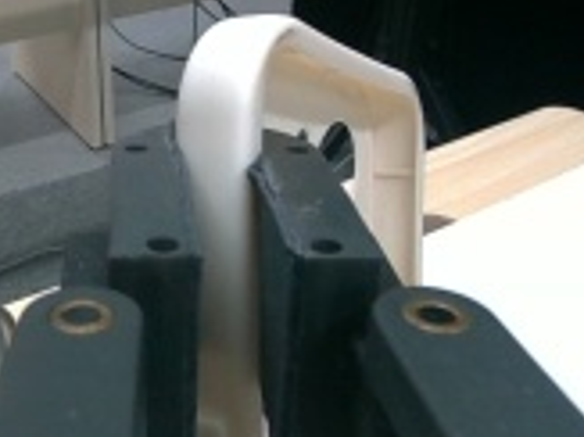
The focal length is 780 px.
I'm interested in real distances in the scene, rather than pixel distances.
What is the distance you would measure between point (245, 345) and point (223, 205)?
1.8cm

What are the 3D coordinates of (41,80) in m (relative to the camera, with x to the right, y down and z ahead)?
(-0.676, -0.371, 2.012)

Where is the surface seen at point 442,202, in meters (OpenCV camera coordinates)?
(0.107, -0.013, 0.599)

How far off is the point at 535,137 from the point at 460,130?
0.92 meters

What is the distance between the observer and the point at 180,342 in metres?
0.08

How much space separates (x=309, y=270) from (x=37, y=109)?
2079 mm

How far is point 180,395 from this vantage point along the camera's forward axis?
83 mm

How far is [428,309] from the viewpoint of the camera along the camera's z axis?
7.7cm

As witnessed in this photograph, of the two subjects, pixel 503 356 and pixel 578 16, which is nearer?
pixel 503 356

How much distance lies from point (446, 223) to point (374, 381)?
510 mm

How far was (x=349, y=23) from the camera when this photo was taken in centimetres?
158.7

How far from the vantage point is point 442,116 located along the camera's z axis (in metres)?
1.59

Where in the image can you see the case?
(284, 94)

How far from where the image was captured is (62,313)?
0.231 ft

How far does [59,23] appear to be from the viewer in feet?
5.35

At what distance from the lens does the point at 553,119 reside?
2.344 feet

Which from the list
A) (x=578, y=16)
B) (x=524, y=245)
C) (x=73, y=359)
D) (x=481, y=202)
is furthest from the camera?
(x=578, y=16)

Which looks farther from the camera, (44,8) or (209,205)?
(44,8)
